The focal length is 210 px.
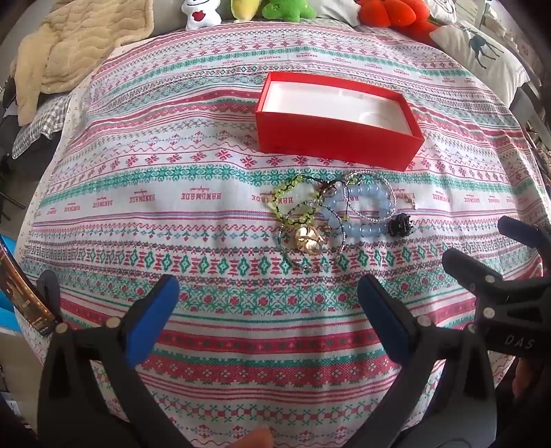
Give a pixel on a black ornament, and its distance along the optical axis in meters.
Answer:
(399, 226), 0.178 meters

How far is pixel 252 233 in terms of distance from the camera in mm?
188

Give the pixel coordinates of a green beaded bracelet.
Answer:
[293, 202]

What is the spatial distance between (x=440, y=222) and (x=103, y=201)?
0.402 metres

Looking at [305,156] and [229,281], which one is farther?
[305,156]

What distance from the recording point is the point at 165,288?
9.3 cm

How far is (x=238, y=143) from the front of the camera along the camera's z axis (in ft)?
0.757

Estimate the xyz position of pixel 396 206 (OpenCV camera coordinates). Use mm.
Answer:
(136, -12, 193)

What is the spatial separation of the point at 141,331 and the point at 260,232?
13.6cm

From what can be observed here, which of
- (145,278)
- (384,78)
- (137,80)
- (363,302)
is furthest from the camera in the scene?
(137,80)

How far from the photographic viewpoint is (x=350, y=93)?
218mm

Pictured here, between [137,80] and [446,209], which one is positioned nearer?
[446,209]

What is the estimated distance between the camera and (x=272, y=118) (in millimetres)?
186

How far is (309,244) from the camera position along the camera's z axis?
0.183 m

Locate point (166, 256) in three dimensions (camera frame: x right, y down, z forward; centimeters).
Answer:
(-9.2, 3.5, 17.8)

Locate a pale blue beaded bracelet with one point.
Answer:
(366, 206)

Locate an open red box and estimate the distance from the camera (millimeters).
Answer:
[330,145], 205 millimeters

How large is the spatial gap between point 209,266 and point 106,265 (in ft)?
0.392

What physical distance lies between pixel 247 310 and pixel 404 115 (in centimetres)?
27.3

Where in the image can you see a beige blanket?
[79, 45]

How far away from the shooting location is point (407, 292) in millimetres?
150

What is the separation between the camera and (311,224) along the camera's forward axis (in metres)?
0.192
